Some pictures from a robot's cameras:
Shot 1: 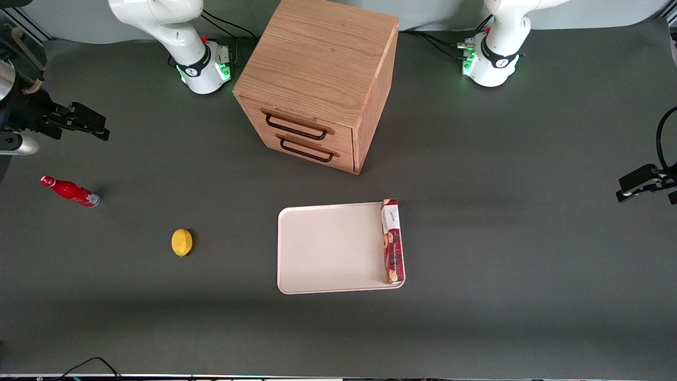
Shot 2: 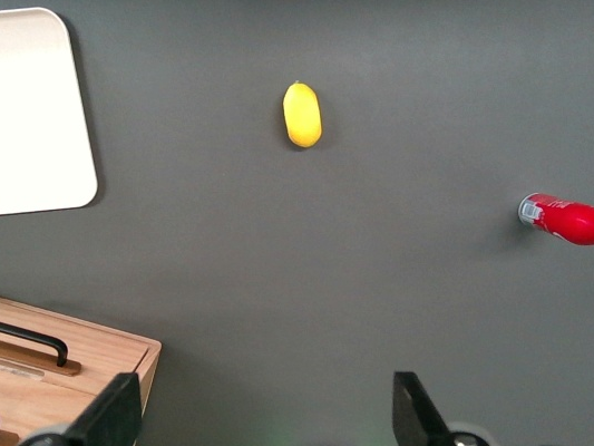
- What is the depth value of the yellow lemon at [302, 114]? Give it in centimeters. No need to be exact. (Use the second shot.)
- 56cm
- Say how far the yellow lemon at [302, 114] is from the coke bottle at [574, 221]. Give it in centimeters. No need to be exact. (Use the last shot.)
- 36cm
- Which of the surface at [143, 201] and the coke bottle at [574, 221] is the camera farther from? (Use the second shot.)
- the surface at [143, 201]
